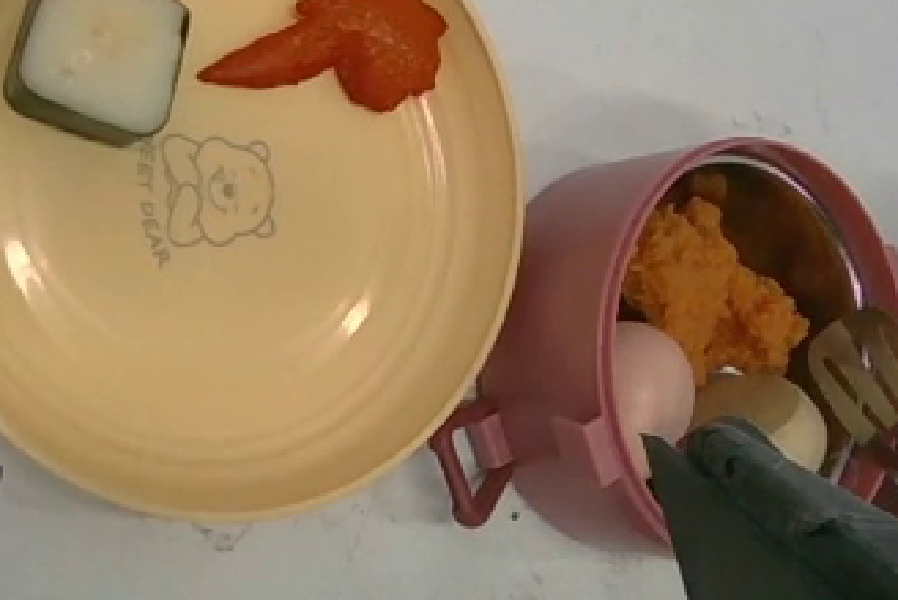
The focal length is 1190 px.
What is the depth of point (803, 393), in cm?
44.2
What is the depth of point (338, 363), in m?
0.377
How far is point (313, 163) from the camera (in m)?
0.378
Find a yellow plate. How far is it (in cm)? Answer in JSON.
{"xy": [173, 324], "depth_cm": 35.2}
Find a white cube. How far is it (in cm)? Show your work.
Position in the image: (97, 50)
Opposite edges: (23, 29), (176, 80)
Span in pixels = sqrt((176 - 23)**2 + (80 - 29)**2) = 161 px
True span ~ 4.2 cm
Depth = focal length * true span / span in pixels = 1190 * 4.2 / 161 = 31.0 cm
